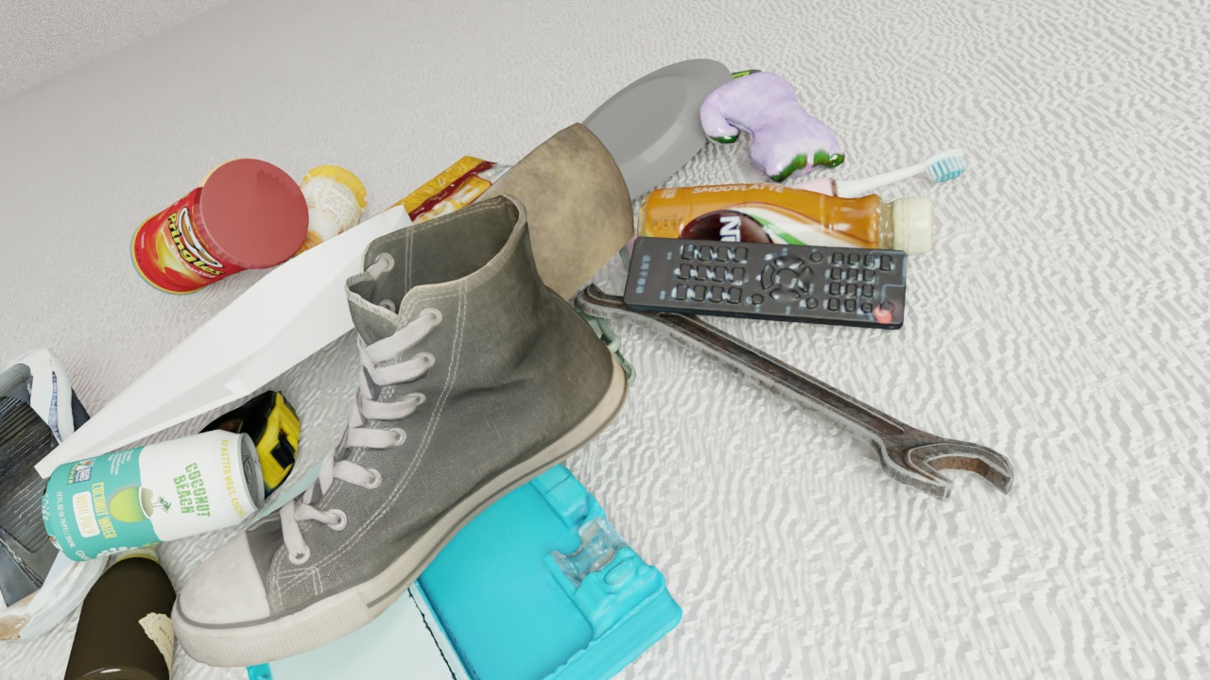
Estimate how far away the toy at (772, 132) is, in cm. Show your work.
Opposite edges: (744, 71), (831, 167)
Actual size parallel to the image plane ≈ 9.2 cm
Apparent size = √((831 − 744)² + (167 − 71)²) = 130 px
Focal length ≈ 870 px
Distance from the camera = focal length × actual size ÷ apparent size = 870 × 9.2 ÷ 130 = 61.6 cm
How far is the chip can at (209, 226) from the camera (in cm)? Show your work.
Opposite edges: (131, 251), (304, 198)
Actual size parallel to the image plane ≈ 15.6 cm
Apparent size = √((304 − 131)² + (251 − 198)²) = 181 px
Distance from the camera = focal length × actual size ÷ apparent size = 870 × 15.6 ÷ 181 = 75.0 cm
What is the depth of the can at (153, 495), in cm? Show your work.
Opposite edges: (42, 519), (260, 468)
Actual size parallel to the image plane ≈ 12.4 cm
Apparent size = √((260 − 42)² + (519 − 468)²) = 224 px
Distance from the camera = focal length × actual size ÷ apparent size = 870 × 12.4 ÷ 224 = 48.2 cm
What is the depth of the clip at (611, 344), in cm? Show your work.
Opposite edges: (578, 308), (632, 383)
Actual size parallel to the image plane ≈ 5.5 cm
Apparent size = √((632 − 578)² + (383 − 308)²) = 92 px
Distance from the camera = focal length × actual size ÷ apparent size = 870 × 5.5 ÷ 92 = 52.0 cm
